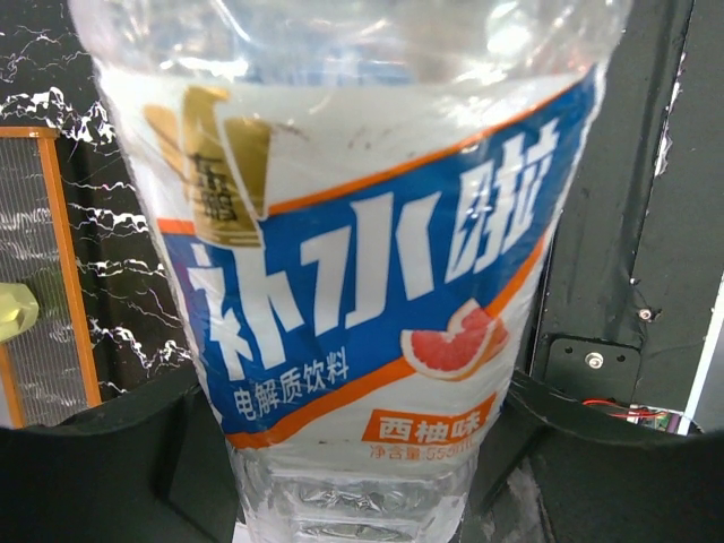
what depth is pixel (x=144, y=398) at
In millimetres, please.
Roughly 82 mm
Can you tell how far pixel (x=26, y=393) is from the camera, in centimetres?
Roughly 65.6 cm
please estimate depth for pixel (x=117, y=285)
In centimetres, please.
Roughly 54.1 cm
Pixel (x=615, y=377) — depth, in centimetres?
Roughly 36.8 cm
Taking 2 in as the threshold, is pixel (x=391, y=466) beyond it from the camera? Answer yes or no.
Yes
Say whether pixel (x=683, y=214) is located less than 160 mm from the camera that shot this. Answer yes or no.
No
